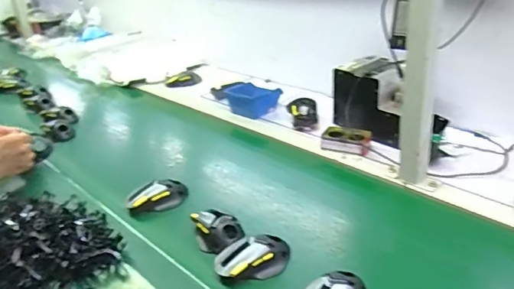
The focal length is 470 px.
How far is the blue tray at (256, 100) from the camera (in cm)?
125.2
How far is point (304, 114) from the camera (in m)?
1.121
